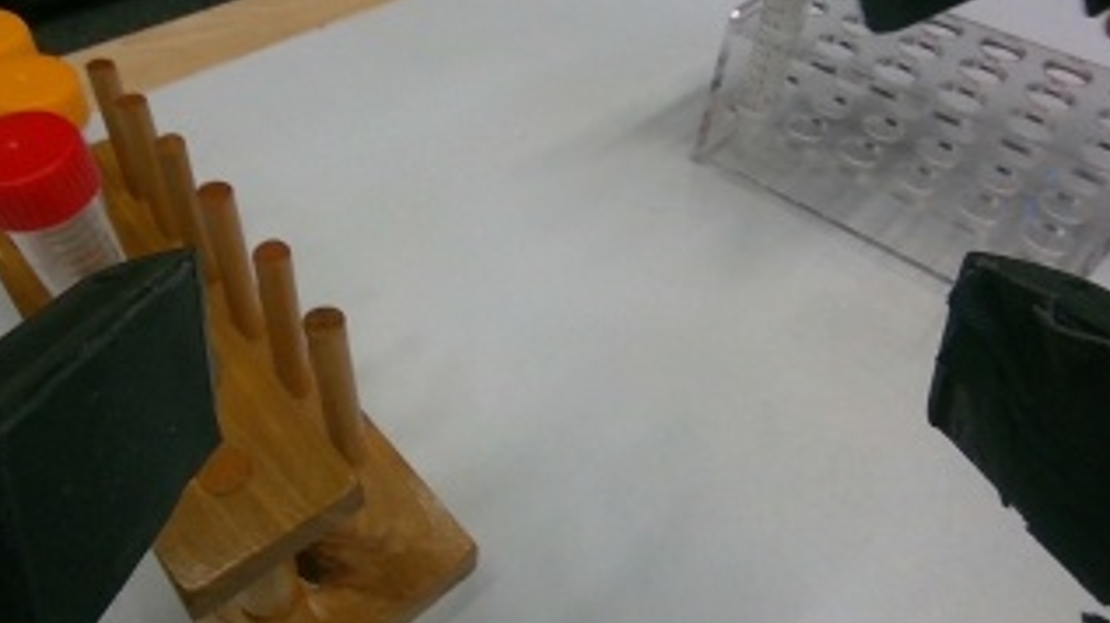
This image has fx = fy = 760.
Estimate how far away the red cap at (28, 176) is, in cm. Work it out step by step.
Actual size ~ 2.2 cm
Edges: (0, 120), (53, 226)
Apparent size = sqrt((53 - 0)**2 + (226 - 120)**2) = 119 px
Distance from the camera = focal length * actual size / apparent size = 760 * 2.2 / 119 = 14.1 cm
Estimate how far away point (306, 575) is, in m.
0.196
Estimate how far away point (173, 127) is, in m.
0.356
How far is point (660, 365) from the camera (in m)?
0.268
